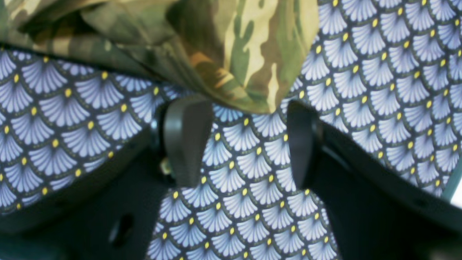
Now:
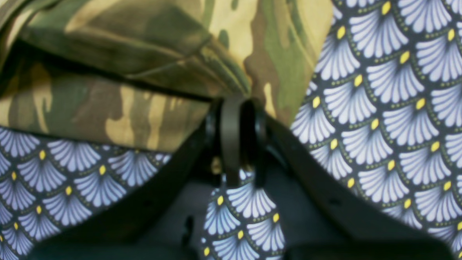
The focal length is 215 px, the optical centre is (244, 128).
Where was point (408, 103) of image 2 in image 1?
[386, 86]
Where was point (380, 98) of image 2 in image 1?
[369, 82]
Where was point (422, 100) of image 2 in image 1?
[393, 85]
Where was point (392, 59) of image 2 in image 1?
[377, 57]
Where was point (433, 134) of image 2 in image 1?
[397, 107]
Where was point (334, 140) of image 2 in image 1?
[338, 109]
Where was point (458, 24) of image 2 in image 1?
[414, 37]
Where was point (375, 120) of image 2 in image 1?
[365, 96]
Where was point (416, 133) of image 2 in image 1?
[389, 107]
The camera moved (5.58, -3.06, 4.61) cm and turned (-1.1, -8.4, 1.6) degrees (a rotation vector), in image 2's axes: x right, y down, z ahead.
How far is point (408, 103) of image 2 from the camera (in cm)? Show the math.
Same point in image 1: (386, 86)
Lens distortion: small
With the camera's turn undone = (386, 86) rotated by (1.1, 8.4, -1.6) degrees = (436, 71)
Parallax in y = 71 - 103 = -32 px
Pixels from centre = 71 - 128 = -57 px
Depth = (focal length × move down - pixels from centre × move ahead) / parallax = (215 × (-3.06) - (-57) × 4.61) / (-32) = (-657.9 - (-262.77)) / (-32) = -395.13 / (-32) = 12.3 cm
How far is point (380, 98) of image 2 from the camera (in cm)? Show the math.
Same point in image 1: (369, 82)
Lens distortion: small
With the camera's turn undone = (369, 82) rotated by (1.1, 8.4, -1.6) degrees = (415, 68)
Parallax in x = 415 - 380 = 35 px
Pixels from centre = 415 - 244 = 171 px
Depth = (focal length × move right - pixels from centre × move ahead) / parallax = (215 × 5.58 - 171 × 4.61) / 35 = (1199.7 - 788.31) / 35 = 411.39 / 35 = 11.8 cm
